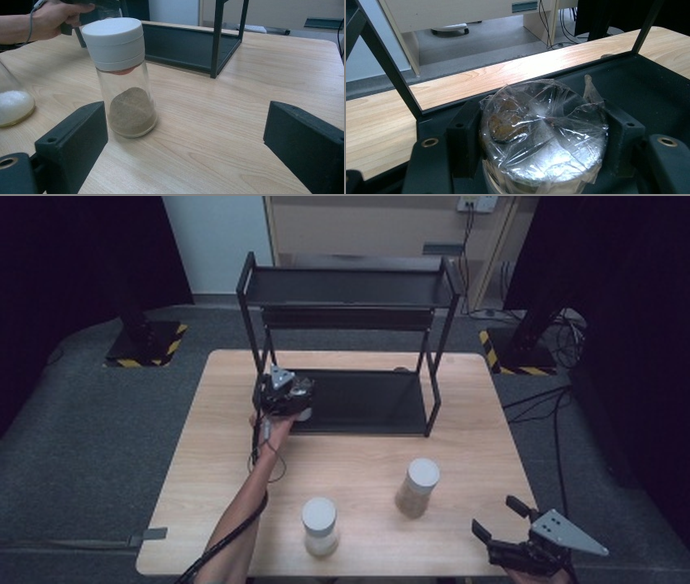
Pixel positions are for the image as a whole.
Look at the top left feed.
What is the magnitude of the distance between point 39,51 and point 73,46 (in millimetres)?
103

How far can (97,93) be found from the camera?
363 millimetres

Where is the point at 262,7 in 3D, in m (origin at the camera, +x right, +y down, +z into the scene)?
(0.728, -0.725, 1.444)

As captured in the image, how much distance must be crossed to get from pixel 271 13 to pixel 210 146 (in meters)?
1.577

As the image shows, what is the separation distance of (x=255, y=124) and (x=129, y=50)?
224 millimetres

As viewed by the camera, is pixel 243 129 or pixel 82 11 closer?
pixel 243 129

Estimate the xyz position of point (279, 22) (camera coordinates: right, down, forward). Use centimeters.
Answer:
(86.1, -60.5, 144.5)

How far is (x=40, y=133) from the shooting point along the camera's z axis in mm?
287

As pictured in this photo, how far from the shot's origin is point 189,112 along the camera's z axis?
0.314 m

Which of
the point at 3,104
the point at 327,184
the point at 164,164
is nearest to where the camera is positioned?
the point at 327,184

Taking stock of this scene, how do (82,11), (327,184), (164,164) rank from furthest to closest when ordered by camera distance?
(82,11), (164,164), (327,184)

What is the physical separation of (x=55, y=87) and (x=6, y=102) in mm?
87

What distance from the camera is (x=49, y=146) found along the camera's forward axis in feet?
0.196

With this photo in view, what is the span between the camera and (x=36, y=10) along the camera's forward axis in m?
0.403

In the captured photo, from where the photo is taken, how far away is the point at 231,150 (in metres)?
0.252

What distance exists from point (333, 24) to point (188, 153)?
1636mm

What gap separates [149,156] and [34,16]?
0.398m

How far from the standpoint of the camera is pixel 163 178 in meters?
0.221

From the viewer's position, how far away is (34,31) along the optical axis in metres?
0.393

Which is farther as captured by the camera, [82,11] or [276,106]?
[82,11]

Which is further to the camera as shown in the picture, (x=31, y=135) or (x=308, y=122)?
(x=31, y=135)

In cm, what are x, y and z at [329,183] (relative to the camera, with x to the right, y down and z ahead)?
(5.8, 3.2, 6.7)

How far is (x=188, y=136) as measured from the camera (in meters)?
0.272
